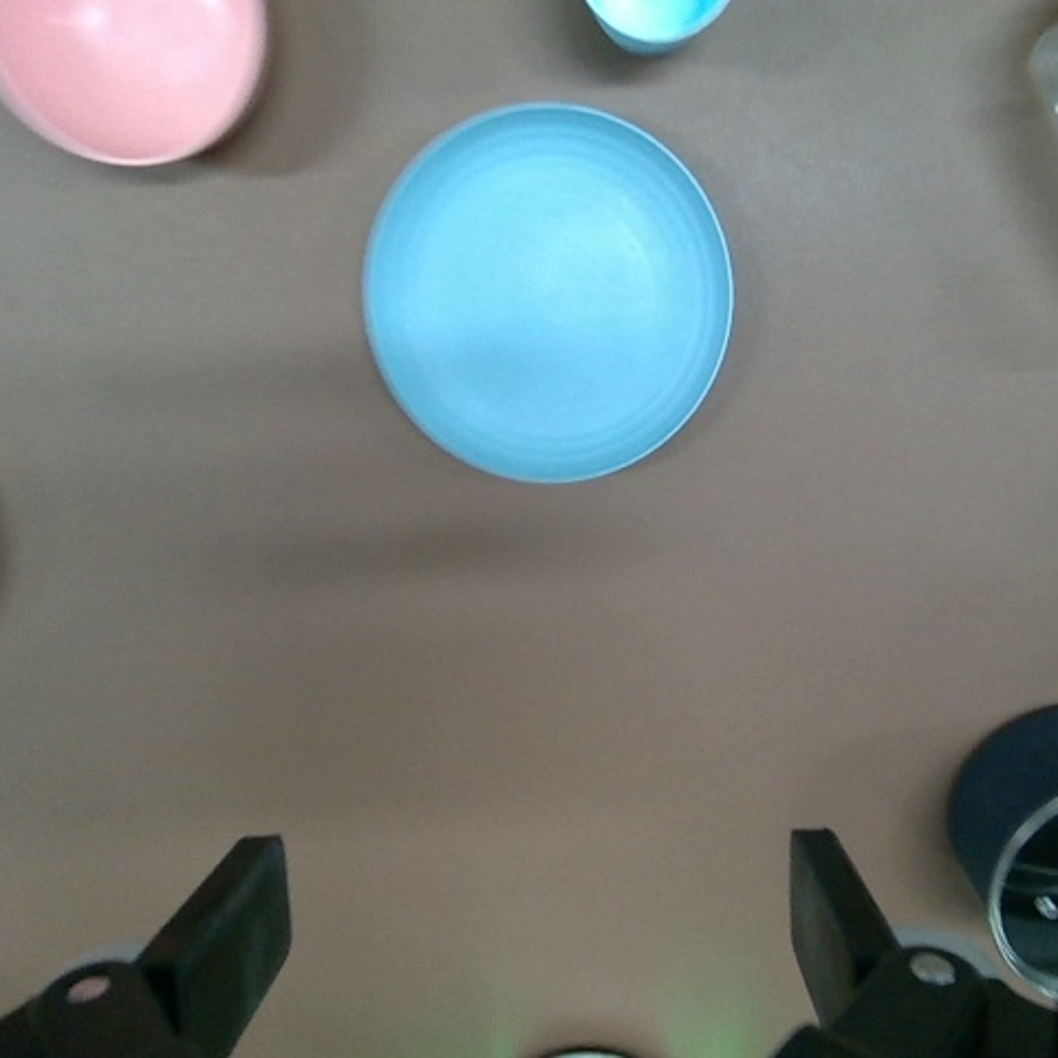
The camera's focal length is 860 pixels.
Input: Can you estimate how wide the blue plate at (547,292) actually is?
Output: 20.9 centimetres
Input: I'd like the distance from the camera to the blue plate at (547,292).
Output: 48.3 centimetres
